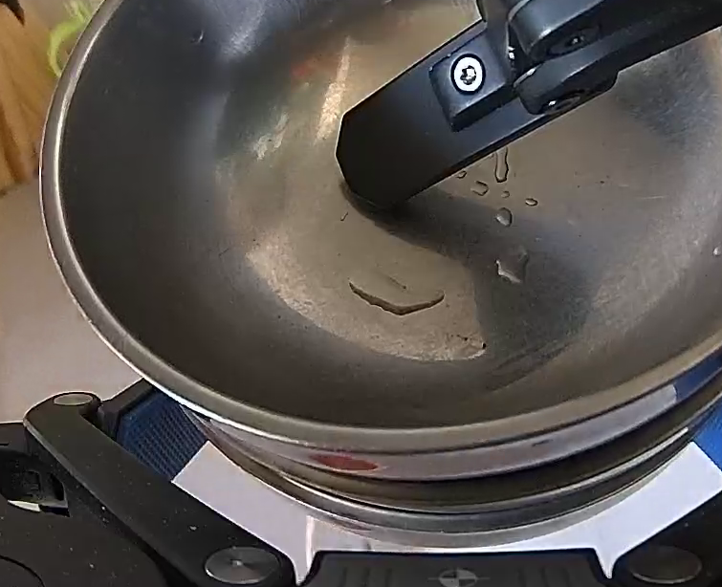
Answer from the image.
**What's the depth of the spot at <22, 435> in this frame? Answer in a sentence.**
From the viewpoint of this photo, the spot at <22, 435> is 9.5 centimeters away.

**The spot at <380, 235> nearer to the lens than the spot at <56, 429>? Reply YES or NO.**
NO.

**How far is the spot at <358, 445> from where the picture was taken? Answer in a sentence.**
Measured from the camera, the spot at <358, 445> is 7.6 centimeters away.

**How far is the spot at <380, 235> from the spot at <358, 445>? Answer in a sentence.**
In the real scene, the spot at <380, 235> and the spot at <358, 445> are separated by 6.6 centimeters, point to point.

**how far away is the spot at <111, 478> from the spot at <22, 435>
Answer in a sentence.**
The distance from the spot at <22, 435> to the spot at <111, 478> is 2.3 centimeters.

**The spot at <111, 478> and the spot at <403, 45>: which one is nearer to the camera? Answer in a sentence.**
Looking at the spot at <111, 478> and the spot at <403, 45>, what sits nearer the lens is the spot at <111, 478>.

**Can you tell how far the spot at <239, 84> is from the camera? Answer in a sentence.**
From the lens, the spot at <239, 84> is about 14.3 centimeters away.

